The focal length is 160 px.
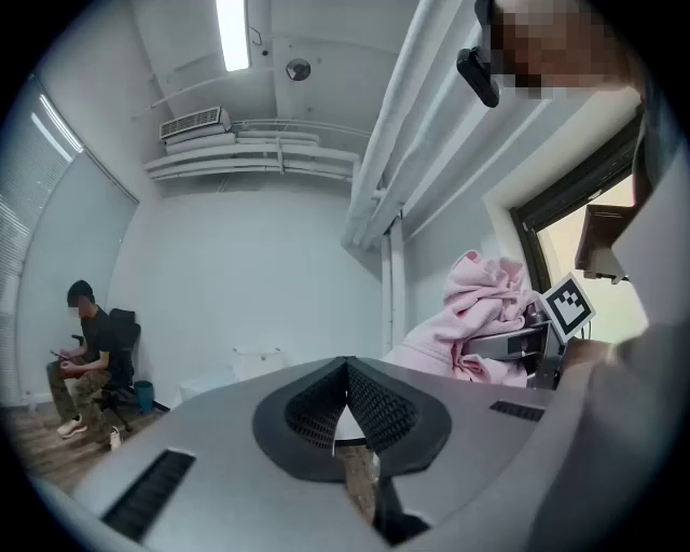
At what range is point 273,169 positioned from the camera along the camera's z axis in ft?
4.72

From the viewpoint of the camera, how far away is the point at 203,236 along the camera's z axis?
1.41m

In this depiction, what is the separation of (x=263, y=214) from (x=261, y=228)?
17.6 centimetres

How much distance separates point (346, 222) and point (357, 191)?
0.33m

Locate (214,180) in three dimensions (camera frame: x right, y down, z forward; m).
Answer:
(-1.715, -1.243, 1.591)

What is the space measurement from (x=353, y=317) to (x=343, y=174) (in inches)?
56.59

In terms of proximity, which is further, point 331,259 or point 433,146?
point 331,259

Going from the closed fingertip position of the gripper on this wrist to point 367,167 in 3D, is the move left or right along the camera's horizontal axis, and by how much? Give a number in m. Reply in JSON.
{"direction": "right", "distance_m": 0.119}

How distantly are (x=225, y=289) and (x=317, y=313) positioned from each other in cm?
91.0

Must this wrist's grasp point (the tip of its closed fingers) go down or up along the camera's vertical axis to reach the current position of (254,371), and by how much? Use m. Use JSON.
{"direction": "down", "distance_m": 0.627}

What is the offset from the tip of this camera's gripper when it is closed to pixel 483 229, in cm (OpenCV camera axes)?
(74.3, -31.0, 60.6)

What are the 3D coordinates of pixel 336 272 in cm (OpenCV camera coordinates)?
(-8.7, -3.6, 154.9)

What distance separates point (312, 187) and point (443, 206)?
56.26 inches

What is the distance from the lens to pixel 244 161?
4.334ft

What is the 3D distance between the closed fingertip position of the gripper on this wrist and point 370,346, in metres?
1.47

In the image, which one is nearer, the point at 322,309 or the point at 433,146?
the point at 433,146

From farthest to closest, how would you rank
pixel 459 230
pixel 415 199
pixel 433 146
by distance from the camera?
1. pixel 415 199
2. pixel 459 230
3. pixel 433 146

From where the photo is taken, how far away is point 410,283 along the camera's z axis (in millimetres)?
1411

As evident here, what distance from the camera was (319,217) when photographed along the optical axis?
1667 millimetres

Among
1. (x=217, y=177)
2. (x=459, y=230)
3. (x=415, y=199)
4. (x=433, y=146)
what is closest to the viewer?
(x=433, y=146)

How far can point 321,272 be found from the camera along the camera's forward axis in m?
1.53

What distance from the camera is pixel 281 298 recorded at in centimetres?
140.8

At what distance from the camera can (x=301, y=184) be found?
68.36 inches

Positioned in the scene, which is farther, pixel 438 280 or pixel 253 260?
pixel 253 260

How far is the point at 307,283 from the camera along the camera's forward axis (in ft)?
4.85

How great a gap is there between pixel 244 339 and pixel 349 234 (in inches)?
53.06

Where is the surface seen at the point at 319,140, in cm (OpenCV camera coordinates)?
(-28.2, -145.4, 143.9)
